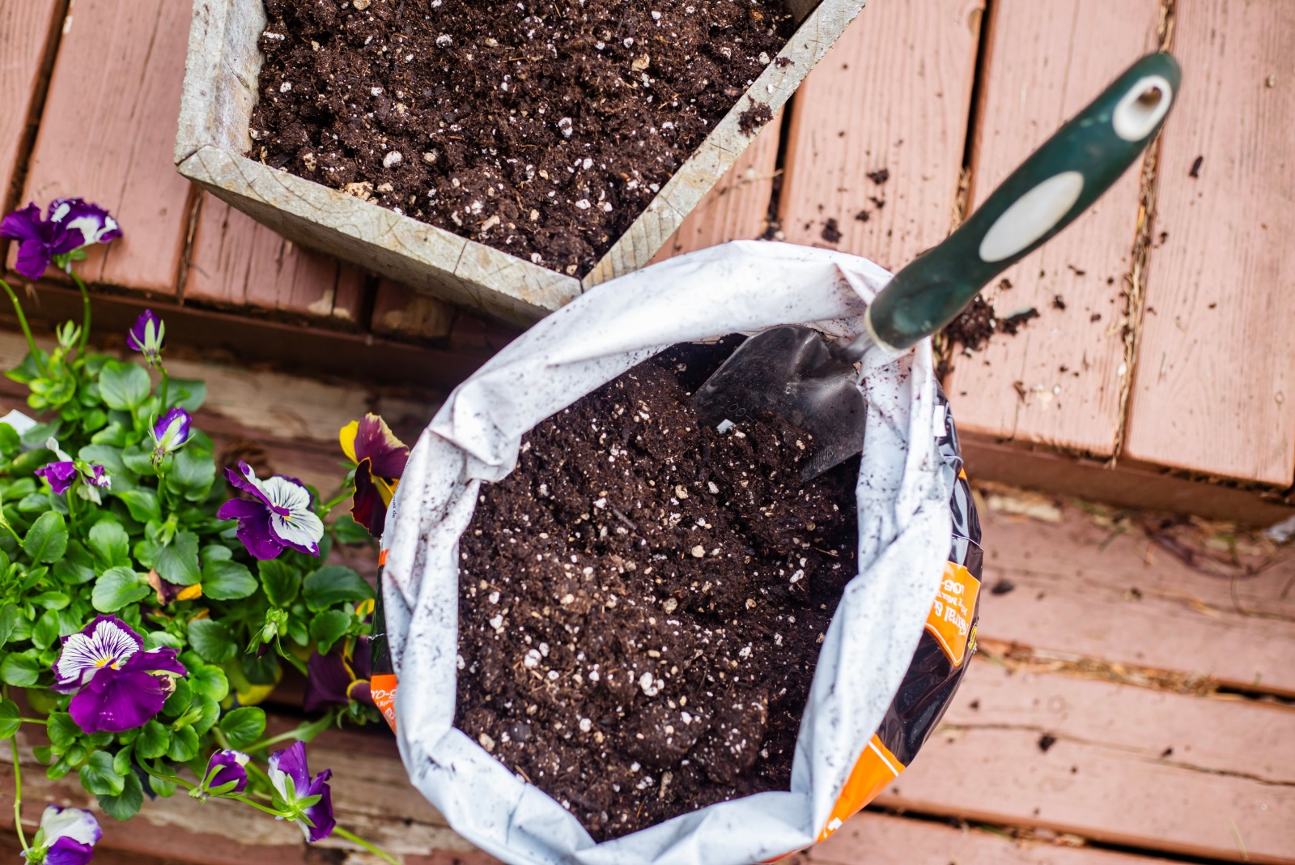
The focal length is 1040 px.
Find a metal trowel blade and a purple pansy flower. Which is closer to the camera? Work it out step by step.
Metal trowel blade: at (790, 393), depth ≈ 55.1 cm
Purple pansy flower: at (114, 676), depth ≈ 47.9 cm
Depths: 47.9 < 55.1
Answer: purple pansy flower
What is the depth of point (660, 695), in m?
0.51
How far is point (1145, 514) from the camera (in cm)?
73.9
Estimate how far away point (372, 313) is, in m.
0.64
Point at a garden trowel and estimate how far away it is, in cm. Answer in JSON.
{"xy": [942, 270], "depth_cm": 39.6}
